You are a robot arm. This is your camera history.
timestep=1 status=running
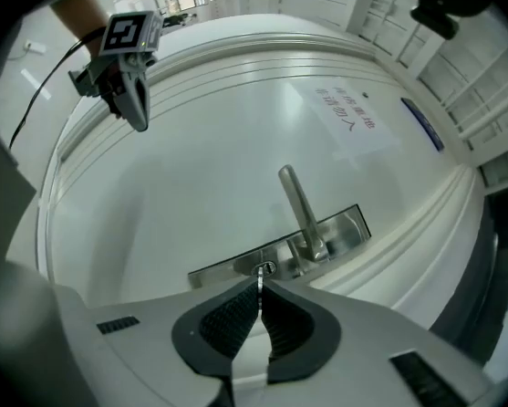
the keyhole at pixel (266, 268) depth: 20 cm
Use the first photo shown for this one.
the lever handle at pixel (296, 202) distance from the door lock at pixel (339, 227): 12 cm
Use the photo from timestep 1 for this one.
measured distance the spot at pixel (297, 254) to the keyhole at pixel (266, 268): 5 cm
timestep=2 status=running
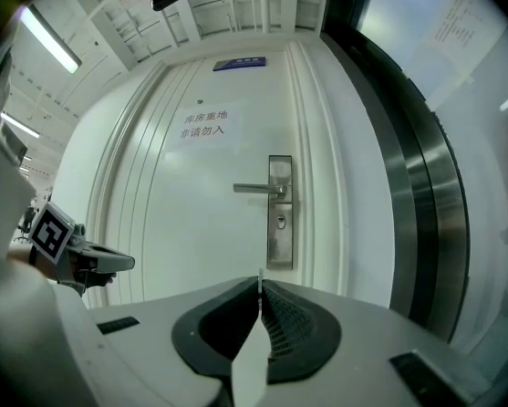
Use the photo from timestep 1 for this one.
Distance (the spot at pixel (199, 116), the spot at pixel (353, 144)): 38 cm
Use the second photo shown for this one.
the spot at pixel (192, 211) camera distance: 41 cm
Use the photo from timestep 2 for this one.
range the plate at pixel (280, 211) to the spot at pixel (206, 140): 37 cm
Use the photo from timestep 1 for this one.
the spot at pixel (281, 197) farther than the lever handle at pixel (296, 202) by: 7 cm
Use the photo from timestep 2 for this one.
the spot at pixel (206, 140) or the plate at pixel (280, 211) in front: the plate at pixel (280, 211)
